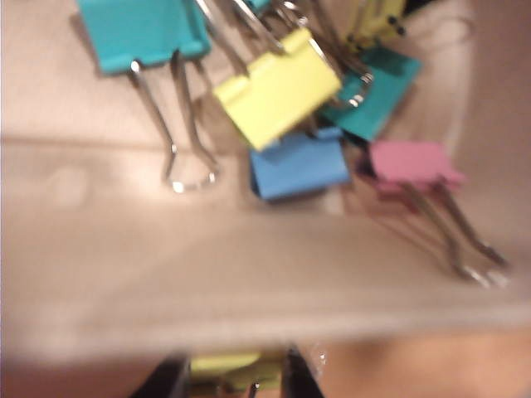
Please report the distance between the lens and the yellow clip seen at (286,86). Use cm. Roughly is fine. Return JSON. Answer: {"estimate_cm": 9}
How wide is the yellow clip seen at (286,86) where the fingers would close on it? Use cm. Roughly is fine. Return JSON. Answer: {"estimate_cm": 2}
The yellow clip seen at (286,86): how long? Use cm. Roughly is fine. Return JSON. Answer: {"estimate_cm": 3}
